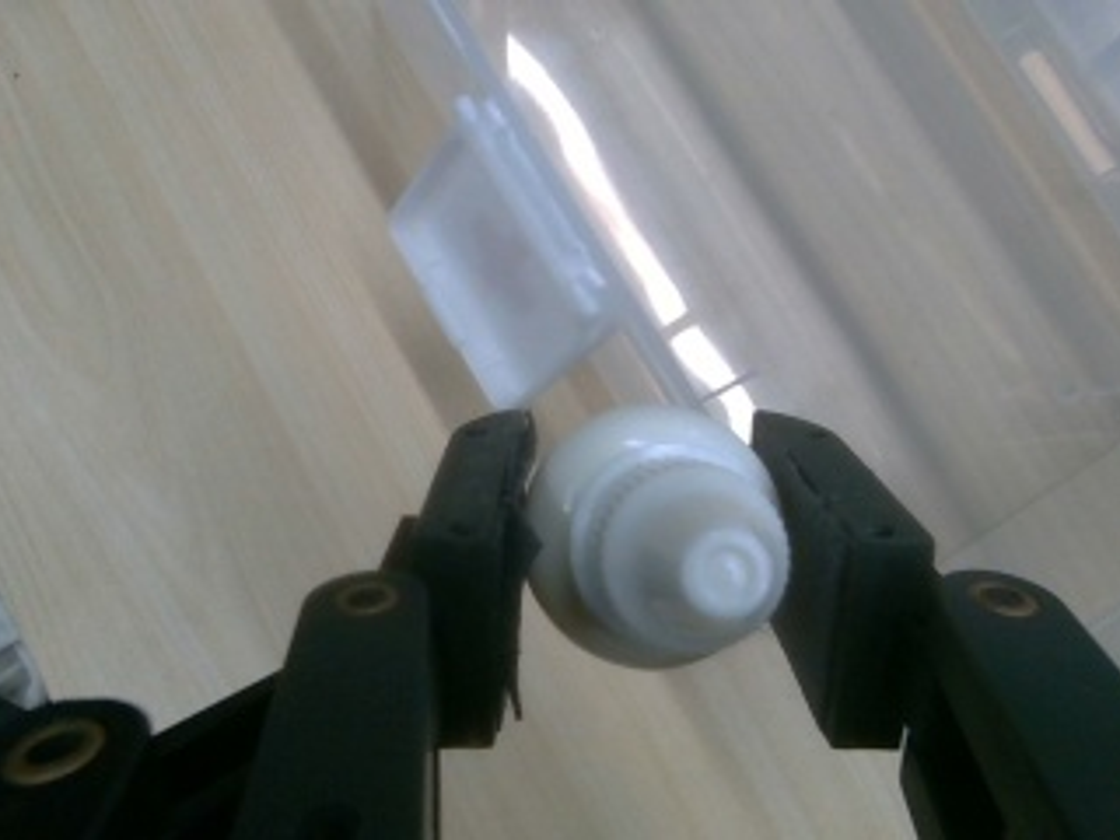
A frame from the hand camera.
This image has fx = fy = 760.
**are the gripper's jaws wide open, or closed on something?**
closed on something

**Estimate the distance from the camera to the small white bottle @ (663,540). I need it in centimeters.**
7.4 cm

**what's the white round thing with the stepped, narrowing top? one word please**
bottle

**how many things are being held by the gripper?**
just one

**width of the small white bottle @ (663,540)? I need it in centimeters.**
2.7 cm

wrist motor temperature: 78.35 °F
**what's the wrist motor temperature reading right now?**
the wrist motor temperature is 78.35 °F.

